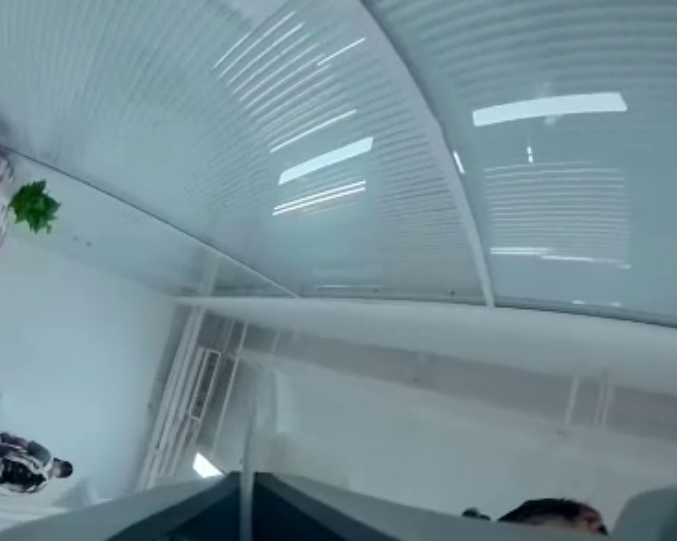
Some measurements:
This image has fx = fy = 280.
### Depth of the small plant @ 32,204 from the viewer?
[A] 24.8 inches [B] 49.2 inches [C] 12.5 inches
[A]

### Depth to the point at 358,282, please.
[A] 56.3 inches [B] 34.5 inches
[A]

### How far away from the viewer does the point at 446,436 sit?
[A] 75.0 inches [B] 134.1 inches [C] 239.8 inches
[A]

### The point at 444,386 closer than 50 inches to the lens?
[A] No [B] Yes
[A]

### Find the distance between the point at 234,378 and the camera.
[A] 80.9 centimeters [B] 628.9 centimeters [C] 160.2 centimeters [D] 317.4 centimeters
[D]

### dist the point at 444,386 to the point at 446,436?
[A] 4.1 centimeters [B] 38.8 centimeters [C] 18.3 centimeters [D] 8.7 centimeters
[B]

